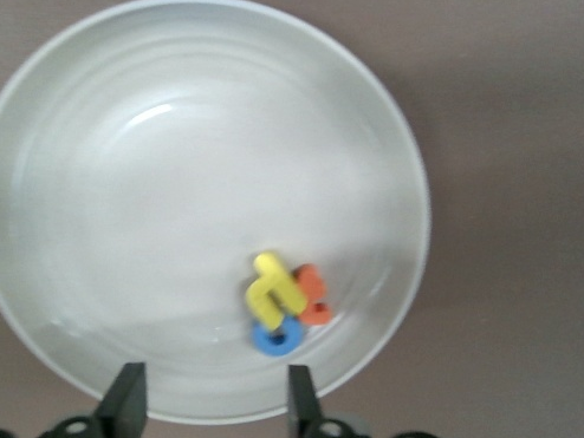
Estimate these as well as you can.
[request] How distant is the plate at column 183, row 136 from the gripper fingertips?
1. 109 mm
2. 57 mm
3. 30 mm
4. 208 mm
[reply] 1
